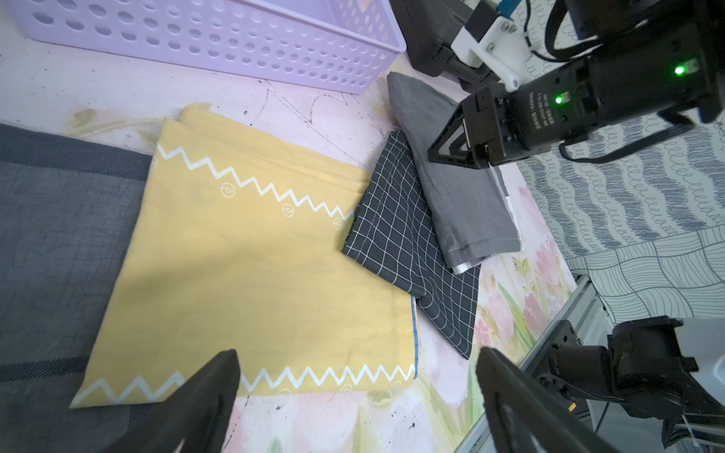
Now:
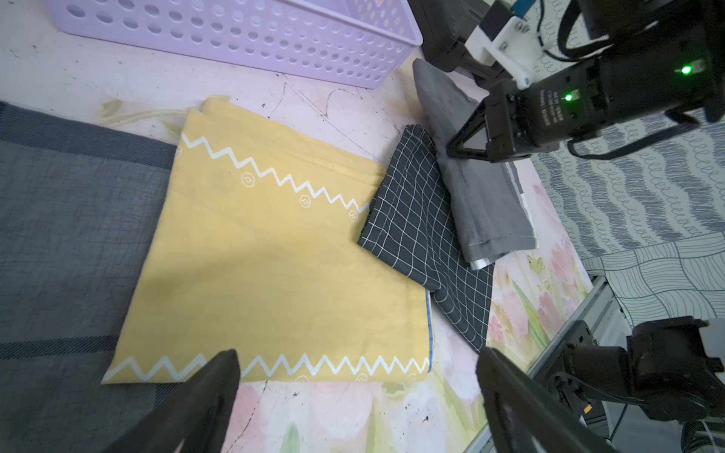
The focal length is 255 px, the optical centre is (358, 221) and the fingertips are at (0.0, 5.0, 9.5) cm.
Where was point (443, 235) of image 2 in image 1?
[429, 240]
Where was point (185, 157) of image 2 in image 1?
[161, 169]
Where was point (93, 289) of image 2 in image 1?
[62, 309]
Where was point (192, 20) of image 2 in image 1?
[168, 27]
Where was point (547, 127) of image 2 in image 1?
[537, 130]
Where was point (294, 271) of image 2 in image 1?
[276, 282]
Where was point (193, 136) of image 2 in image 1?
[170, 147]
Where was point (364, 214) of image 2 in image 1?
[348, 222]
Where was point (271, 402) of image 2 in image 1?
[253, 417]
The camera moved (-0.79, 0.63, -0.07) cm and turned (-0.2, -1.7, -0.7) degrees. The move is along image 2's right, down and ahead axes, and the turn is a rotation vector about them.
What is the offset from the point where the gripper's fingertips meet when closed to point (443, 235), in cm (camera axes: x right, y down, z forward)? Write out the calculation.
Same point in image 1: (429, 240)
Lens distortion: small
Without the rotation = (429, 240) rotated by (0.2, 1.7, 0.7) degrees = (437, 240)
Shift in x = 437 − 443 = -6 px, too small to triangulate
Depth by eye ≈ 31.3 cm
Right of the camera = (x − centre x) × depth / focal length = (443 − 358) × 31.3 / 255 = 10.4 cm
Down from the camera = (y − centre y) × depth / focal length = (235 − 221) × 31.3 / 255 = 1.7 cm
From the fingertips = (right, down, depth) − fingertips = (10.4, 1.7, 31.3) − (0.0, 5.0, 9.5) = (10.4, -3.3, 21.8) cm
Is that point where the fingertips would close? no
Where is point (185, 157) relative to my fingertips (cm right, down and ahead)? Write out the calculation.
Same point in image 1: (161, 169)
Lens distortion: small
Without the rotation = (161, 169) rotated by (0.2, 1.7, 0.7) degrees = (173, 167)
Shift in x = 173 − 185 = -12 px
Pixels from centre = 173 − 358 = -185 px
Depth = (focal length × move right − pixels from centre × move ahead) / shift = (255 × (-0.79) − (-185) × (-0.07)) / (-12) = (-201.45 − 12.95) / (-12) = -214.4 / (-12) = 17.9 cm
Right of the camera ≈ -12.2 cm
Down from the camera ≈ -4.2 cm
From the fingertips = (right, down, depth) − fingertips = (-12.2, -4.2, 17.9) − (0.0, 5.0, 9.5) = (-12.2, -9.2, 8.4) cm
Is that point where the fingertips would close? no
